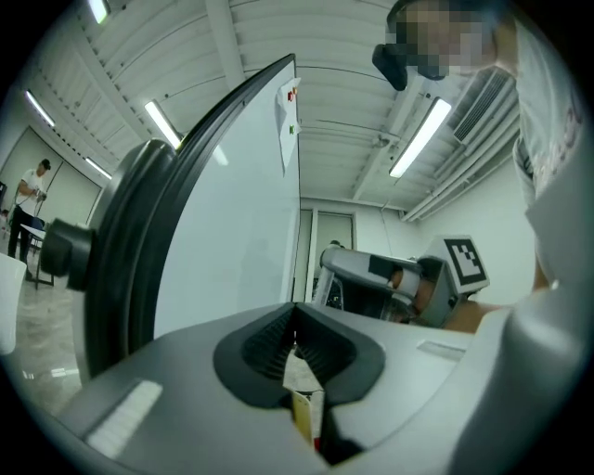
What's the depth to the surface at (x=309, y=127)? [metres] about 1.294 metres
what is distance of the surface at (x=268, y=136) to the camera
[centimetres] about 17.3 centimetres
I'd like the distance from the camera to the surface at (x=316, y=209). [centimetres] about 234.3 centimetres
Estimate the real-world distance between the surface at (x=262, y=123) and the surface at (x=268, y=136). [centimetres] about 3.1 centimetres
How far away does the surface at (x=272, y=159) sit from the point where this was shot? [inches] about 8.2 inches
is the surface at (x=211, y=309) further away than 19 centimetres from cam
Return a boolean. false
